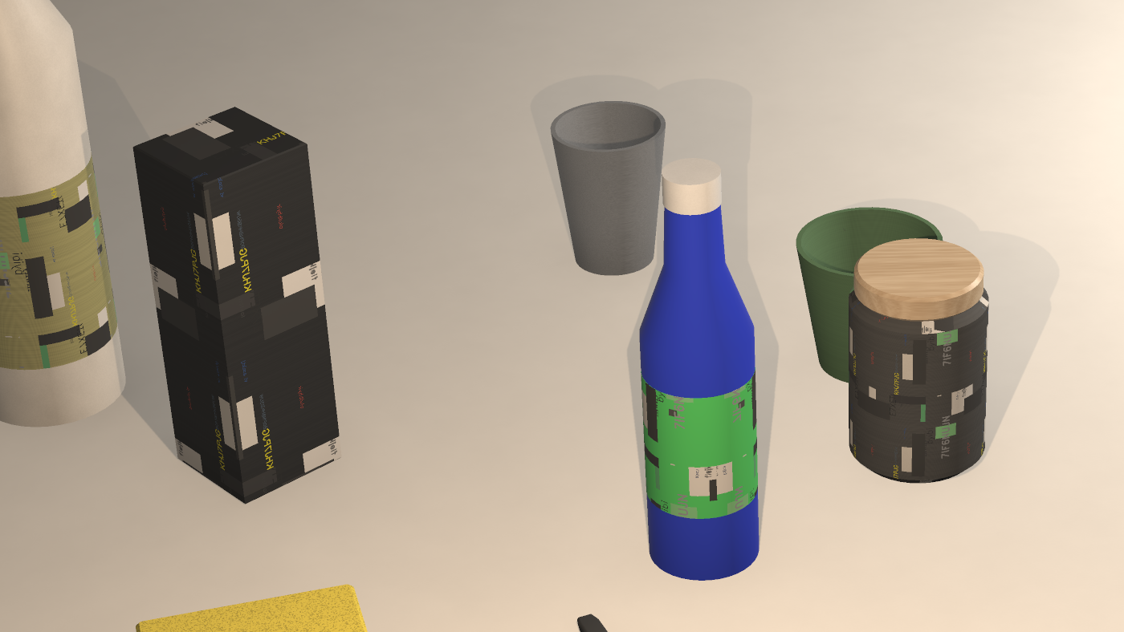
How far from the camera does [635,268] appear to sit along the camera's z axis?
180.1cm

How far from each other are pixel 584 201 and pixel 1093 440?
36.5 cm

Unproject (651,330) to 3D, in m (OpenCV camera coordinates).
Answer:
(0.046, 0.008, 1.446)

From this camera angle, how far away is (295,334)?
1.570m

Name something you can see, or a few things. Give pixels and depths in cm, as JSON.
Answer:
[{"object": "jar", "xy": [918, 360], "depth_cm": 152.7}, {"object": "bottle", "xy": [698, 391], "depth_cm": 144.4}]

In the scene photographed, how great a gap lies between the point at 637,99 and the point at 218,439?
1.810 feet

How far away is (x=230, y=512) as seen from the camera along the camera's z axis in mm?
1585

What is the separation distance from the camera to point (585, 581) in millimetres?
1508

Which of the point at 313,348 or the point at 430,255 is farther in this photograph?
the point at 430,255

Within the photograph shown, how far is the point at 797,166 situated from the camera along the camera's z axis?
1.919 m

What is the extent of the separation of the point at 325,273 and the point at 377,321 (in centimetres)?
7.6

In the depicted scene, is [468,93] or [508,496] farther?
[468,93]

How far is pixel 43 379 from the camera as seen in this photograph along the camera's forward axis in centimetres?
166.0

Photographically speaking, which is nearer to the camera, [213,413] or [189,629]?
[189,629]

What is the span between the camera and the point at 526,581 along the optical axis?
59.52 inches

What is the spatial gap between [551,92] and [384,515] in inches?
21.65

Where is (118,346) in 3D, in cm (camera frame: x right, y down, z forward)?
(-26.8, 1.8, 169.7)

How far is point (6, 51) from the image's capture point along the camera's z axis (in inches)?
61.49
